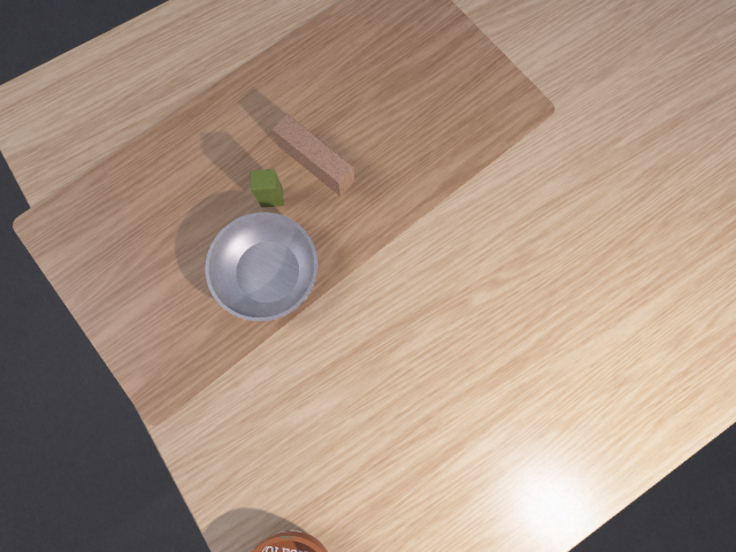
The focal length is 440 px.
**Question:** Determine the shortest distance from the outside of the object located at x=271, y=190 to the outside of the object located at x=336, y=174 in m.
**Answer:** 0.03 meters.

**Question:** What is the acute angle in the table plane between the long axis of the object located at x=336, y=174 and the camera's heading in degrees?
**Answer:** 54 degrees.

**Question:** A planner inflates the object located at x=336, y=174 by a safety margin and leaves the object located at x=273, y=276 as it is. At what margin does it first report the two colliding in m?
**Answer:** 0.06 meters.

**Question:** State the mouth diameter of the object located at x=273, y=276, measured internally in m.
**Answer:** 0.10 meters.

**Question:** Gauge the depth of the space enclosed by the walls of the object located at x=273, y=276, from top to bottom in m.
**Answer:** 0.03 meters.

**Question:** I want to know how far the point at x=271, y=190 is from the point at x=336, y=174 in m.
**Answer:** 0.07 meters.

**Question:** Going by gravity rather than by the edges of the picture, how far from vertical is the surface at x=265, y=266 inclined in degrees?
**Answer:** 90 degrees.

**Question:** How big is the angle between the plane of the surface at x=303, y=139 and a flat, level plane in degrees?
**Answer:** 0 degrees.

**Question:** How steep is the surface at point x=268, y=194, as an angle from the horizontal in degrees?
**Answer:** 90 degrees.

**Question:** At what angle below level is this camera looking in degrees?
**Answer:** 78 degrees.

